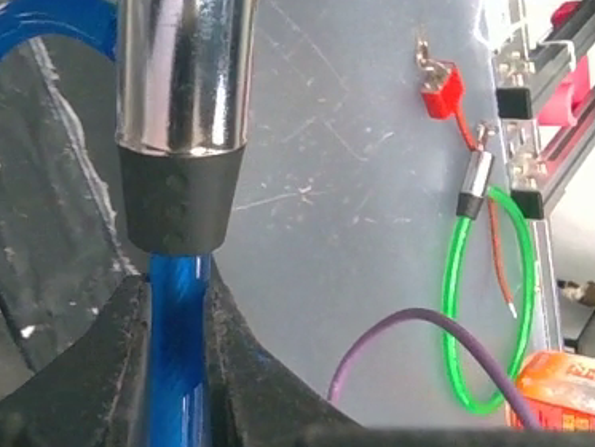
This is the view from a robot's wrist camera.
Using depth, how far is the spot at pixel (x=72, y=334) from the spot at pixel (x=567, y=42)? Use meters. About 0.602m apart.
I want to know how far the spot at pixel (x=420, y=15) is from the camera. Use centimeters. Estimated at 54.4cm.
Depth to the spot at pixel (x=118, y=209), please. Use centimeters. 32.7cm or so.
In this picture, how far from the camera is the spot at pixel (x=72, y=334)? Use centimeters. I'd estimate 31.7cm.
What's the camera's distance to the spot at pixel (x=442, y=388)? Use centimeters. I'd estimate 63.7cm.
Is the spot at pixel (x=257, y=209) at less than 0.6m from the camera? yes
